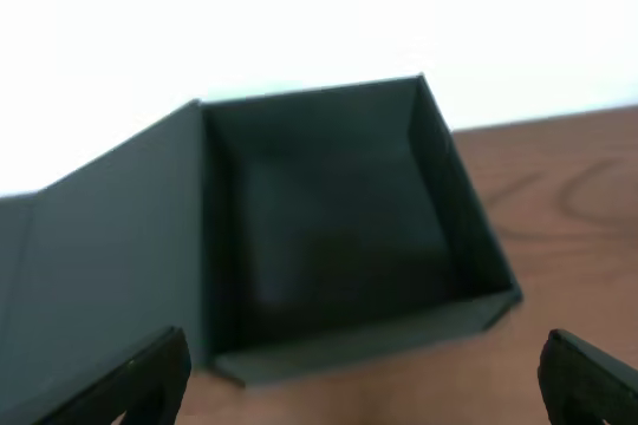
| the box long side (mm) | 365 |
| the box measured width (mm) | 219 |
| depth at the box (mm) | 334 |
